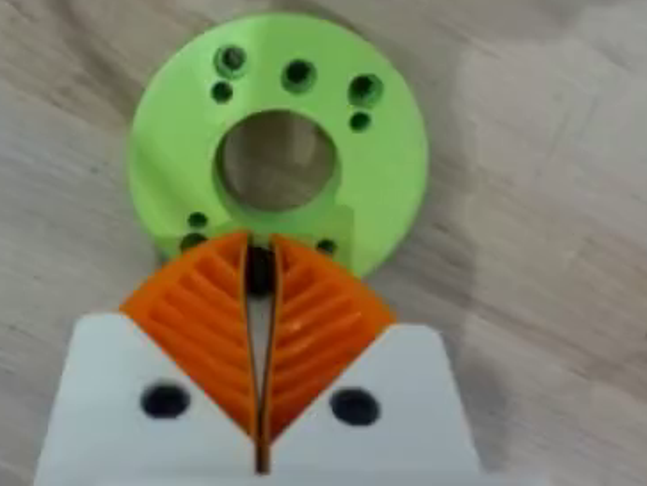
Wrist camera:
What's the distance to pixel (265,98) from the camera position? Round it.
approximately 7 in
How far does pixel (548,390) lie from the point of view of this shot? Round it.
approximately 10 in
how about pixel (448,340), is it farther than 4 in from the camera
yes
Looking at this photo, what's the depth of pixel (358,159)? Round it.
approximately 8 in
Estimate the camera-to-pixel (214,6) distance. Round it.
approximately 8 in
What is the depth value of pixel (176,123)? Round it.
approximately 7 in
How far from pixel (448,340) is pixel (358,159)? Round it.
approximately 3 in
